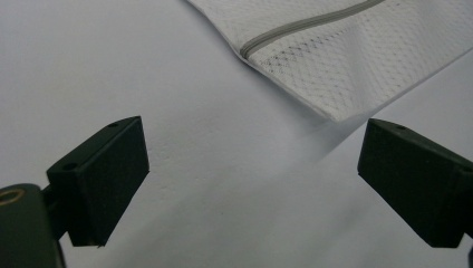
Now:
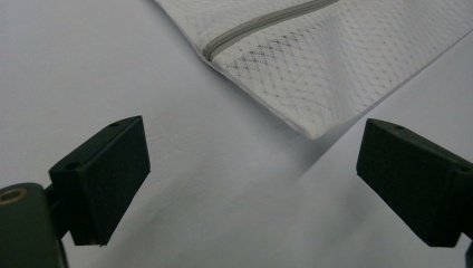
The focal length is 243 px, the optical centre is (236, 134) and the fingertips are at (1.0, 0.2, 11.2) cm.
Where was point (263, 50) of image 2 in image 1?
[293, 51]
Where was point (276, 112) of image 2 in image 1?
[304, 100]
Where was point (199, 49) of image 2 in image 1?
[236, 49]
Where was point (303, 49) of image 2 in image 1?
[328, 51]
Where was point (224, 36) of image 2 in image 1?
[259, 38]
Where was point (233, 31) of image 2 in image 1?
[267, 35]
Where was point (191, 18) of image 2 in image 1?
[229, 23]
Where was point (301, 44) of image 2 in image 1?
[326, 46]
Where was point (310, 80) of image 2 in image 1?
[334, 76]
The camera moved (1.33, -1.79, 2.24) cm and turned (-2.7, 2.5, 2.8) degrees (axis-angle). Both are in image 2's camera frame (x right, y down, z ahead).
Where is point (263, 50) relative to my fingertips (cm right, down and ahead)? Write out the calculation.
Match in image 1: (293, 51)
Lens distortion: small
With the camera's turn undone = (293, 51) rotated by (2.7, -2.5, -2.8) degrees = (278, 36)
Shift in x = 278 - 263 = 15 px
Pixels from centre = 278 - 236 = 42 px
Depth = (focal length * move right - pixels from centre * move ahead) / shift = (243 * 1.33 - 42 * 2.24) / 15 = (323.19 - 94.08) / 15 = 229.11 / 15 = 15.3 cm
Right of the camera = (x - centre x) * depth / focal length = (263 - 236) * 15.3 / 243 = 1.7 cm
Down from the camera = (y - centre y) * depth / focal length = (50 - 134) * 15.3 / 243 = -5.3 cm
Offset = (right, down, depth) - fingertips = (1.7, -5.3, 15.3) - (1.0, 0.2, 11.2) = (0.7, -5.5, 4.1) cm
Between the fingers? no
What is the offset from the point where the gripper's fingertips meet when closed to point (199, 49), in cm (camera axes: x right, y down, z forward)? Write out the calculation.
Match in image 1: (236, 49)
Lens distortion: small
With the camera's turn undone = (236, 49) rotated by (2.7, -2.5, -2.8) degrees = (221, 36)
Shift in x = 221 - 199 = 22 px
Pixels from centre = 221 - 236 = -15 px
Depth = (focal length * move right - pixels from centre * move ahead) / shift = (243 * 1.33 - (-15) * 2.24) / 22 = (323.19 - (-33.6)) / 22 = 356.79 / 22 = 16.2 cm
Right of the camera = (x - centre x) * depth / focal length = (199 - 236) * 16.2 / 243 = -2.5 cm
Down from the camera = (y - centre y) * depth / focal length = (49 - 134) * 16.2 / 243 = -5.7 cm
Offset = (right, down, depth) - fingertips = (-2.5, -5.7, 16.2) - (1.0, 0.2, 11.2) = (-3.5, -5.9, 5.0) cm
Between the fingers? no
